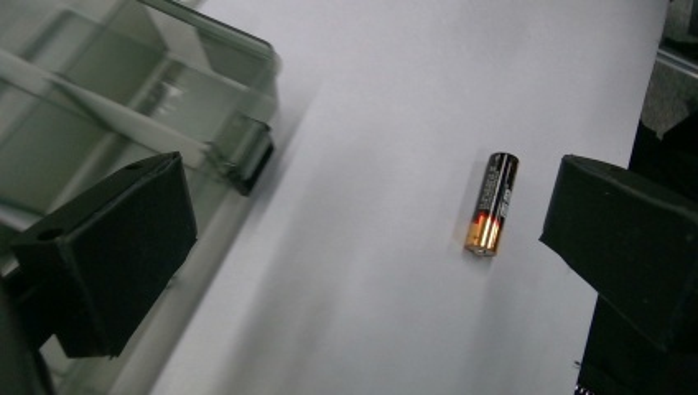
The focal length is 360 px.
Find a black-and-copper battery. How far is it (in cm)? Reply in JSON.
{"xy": [483, 237], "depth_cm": 15.8}
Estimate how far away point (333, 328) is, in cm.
15.2
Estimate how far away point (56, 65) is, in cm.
17.4
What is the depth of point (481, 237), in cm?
15.9
